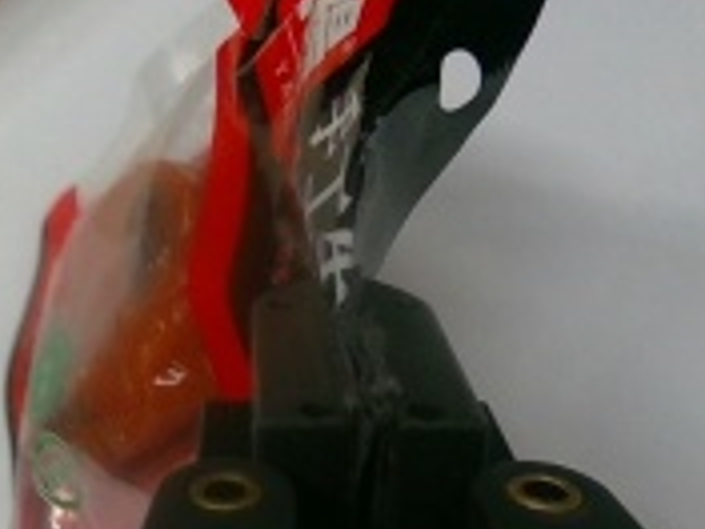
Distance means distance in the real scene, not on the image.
How far is the spot at (658, 38) from the spot at (30, 198)?
Answer: about 18.1cm
Can you measure the spot at (534, 274) to the spot at (458, 302)?
Answer: about 2.0cm
Taking depth into account, what's the distance between the spot at (698, 246) and the spot at (666, 354)?
Answer: about 3.1cm
Where along the depth axis is the spot at (534, 274), counting from the camera?
Answer: about 21.4cm
Please tell me the depth of the spot at (458, 302) as seen from the camera.
Answer: about 21.1cm
Estimate depth: the spot at (30, 198).
Answer: about 23.8cm
what is distance of the spot at (666, 354) to the camera
Answer: about 20.1cm
